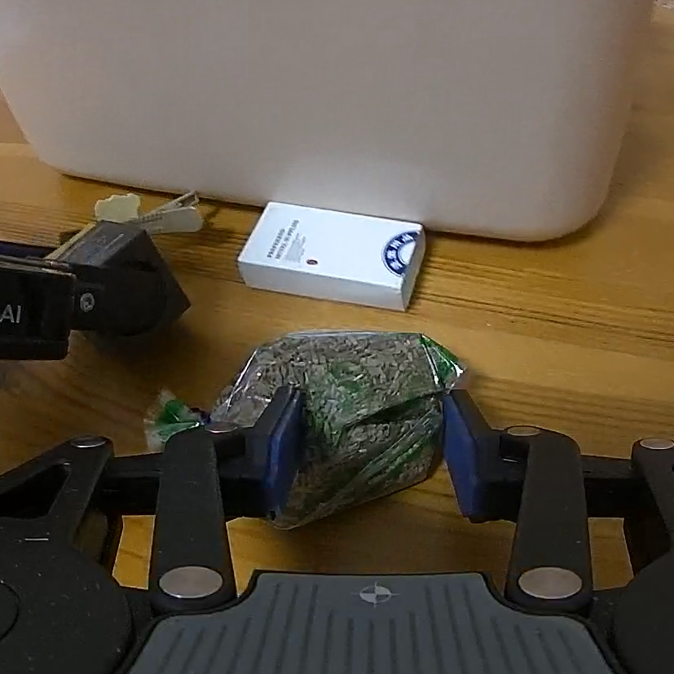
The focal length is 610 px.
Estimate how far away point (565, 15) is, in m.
0.143
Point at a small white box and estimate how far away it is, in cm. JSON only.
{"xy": [317, 253], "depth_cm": 20.9}
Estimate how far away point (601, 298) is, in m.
0.203
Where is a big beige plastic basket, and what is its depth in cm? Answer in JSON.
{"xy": [411, 29], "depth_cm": 15.6}
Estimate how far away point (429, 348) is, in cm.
14.9
